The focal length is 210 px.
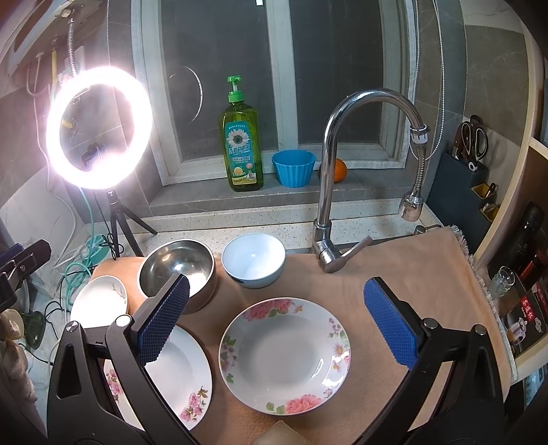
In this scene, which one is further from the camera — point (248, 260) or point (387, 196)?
point (387, 196)

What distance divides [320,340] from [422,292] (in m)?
0.218

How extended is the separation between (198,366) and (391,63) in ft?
2.761

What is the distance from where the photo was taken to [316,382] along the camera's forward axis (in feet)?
0.687

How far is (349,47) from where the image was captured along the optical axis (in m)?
0.416

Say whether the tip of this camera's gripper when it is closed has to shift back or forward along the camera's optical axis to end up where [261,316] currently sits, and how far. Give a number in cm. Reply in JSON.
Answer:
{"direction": "forward", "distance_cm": 16.1}

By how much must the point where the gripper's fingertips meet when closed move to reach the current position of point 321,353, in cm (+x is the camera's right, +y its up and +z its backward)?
(6.3, -15.6, -11.8)

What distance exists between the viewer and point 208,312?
319mm

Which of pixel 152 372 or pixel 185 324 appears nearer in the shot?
pixel 152 372

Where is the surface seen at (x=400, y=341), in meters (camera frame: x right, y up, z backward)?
(0.051, -0.051, -0.064)

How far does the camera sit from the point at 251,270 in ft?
1.215

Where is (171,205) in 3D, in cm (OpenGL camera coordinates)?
(-28.1, 2.9, -51.9)

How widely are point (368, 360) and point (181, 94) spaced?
27.93 inches

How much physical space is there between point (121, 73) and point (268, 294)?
501mm

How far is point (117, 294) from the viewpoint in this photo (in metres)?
0.330

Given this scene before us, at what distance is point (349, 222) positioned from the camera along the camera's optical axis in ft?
1.766

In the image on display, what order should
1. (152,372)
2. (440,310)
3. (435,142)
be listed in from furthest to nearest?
(435,142) → (440,310) → (152,372)

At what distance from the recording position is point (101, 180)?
0.333 m

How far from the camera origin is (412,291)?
12.29 inches

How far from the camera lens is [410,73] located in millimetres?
408

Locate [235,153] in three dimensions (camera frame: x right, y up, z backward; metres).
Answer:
(-0.092, 0.143, -0.461)

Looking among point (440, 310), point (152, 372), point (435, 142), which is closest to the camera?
point (152, 372)

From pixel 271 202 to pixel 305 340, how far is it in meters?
0.342

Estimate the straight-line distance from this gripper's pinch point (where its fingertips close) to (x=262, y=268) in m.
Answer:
0.250

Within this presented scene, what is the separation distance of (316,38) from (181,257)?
2.006ft

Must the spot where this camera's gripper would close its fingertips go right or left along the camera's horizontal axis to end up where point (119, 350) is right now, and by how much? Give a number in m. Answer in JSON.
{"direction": "left", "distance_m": 0.054}

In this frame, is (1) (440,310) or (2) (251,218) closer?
(1) (440,310)
